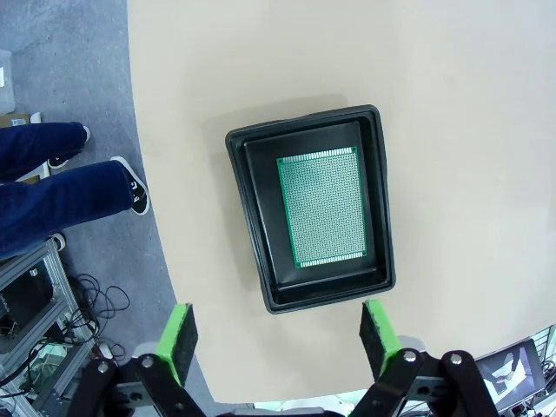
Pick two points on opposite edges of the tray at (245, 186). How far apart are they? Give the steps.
Real size ≈ 13.4 cm
Edge pixels: (246, 223), (387, 195)
Apparent size = √((387 − 246)² + (223 − 195)²) = 144 px
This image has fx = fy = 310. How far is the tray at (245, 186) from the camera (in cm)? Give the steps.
Distance = focal length × real size ÷ apparent size = 310 × 13.4 ÷ 144 = 28.8 cm
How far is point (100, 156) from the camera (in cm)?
112.4
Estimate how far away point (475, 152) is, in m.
0.299
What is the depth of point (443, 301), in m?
0.356
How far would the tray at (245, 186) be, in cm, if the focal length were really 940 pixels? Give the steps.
Distance = focal length × real size ÷ apparent size = 940 × 13.4 ÷ 144 = 87.5 cm
